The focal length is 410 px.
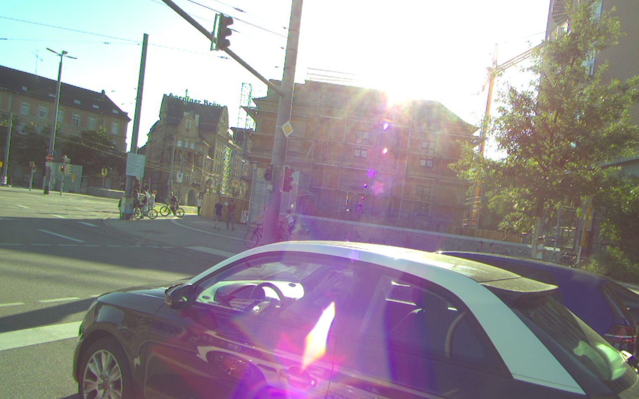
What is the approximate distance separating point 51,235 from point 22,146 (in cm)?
7651

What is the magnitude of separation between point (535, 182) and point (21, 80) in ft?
312

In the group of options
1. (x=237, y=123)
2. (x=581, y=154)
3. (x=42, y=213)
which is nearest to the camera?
(x=581, y=154)

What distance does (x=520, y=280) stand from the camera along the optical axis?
204 cm

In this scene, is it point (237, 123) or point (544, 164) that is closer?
point (544, 164)

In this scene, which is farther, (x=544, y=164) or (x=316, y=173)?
(x=316, y=173)

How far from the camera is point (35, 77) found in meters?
83.4

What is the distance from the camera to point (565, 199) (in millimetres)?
8378

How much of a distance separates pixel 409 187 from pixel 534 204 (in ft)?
92.8

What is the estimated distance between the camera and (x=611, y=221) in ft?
78.0

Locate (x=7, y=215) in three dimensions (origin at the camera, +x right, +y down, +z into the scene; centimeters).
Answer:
(-1344, 70, 1903)

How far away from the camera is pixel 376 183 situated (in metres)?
36.7

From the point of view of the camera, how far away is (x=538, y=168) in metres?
9.37

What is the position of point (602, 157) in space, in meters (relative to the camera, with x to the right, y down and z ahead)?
(6.33, -0.92, 8.88)

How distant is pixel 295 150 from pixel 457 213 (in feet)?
52.2

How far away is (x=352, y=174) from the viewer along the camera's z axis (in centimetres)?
3743

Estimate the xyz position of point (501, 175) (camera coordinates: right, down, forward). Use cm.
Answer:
(430, -56, 951)

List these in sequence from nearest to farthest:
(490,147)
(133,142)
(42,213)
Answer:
(490,147), (42,213), (133,142)

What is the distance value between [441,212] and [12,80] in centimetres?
8099

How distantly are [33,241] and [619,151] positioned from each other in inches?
581

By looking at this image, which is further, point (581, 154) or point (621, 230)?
point (621, 230)

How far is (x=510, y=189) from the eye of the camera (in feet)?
29.4

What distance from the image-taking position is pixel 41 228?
16.1 metres
